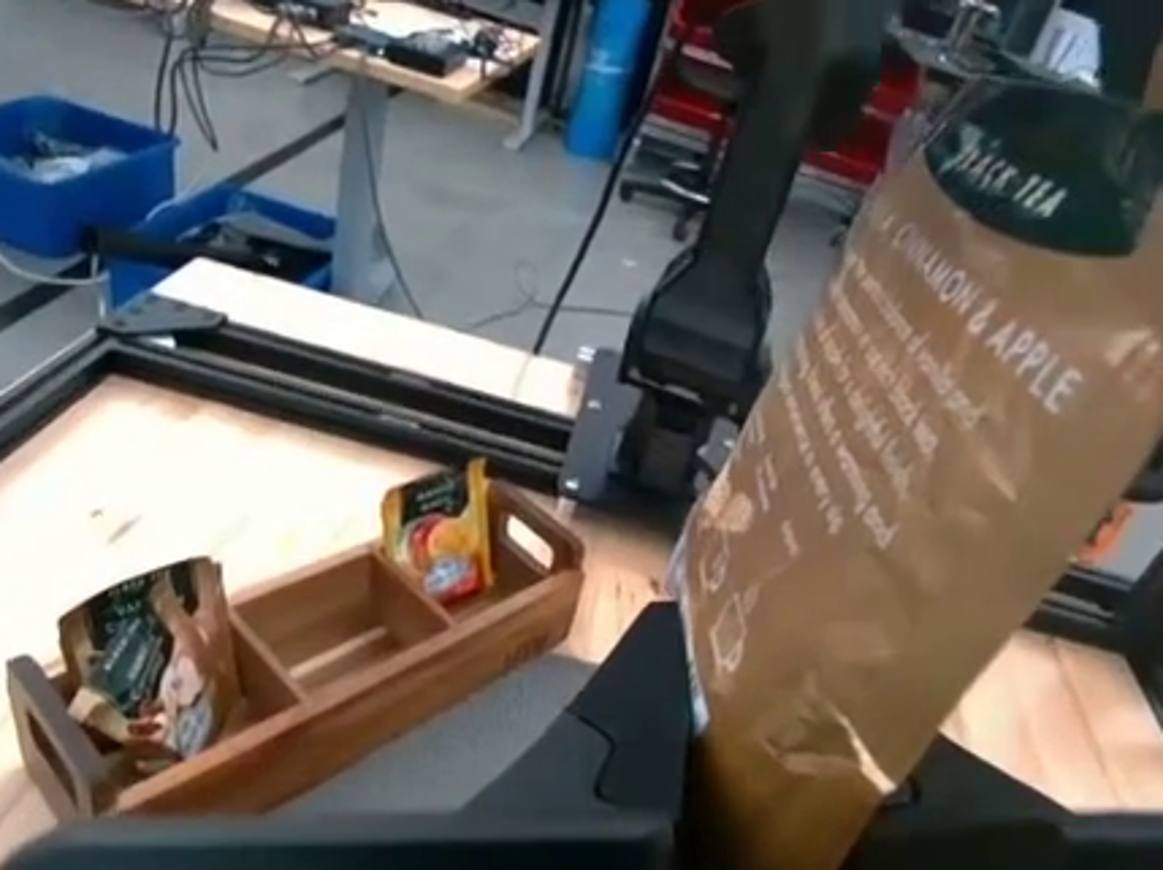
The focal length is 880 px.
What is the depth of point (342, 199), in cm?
206.4
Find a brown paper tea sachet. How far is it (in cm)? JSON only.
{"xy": [947, 462], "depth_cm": 6.3}
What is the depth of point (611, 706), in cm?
7.6
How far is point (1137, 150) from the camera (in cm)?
6.1
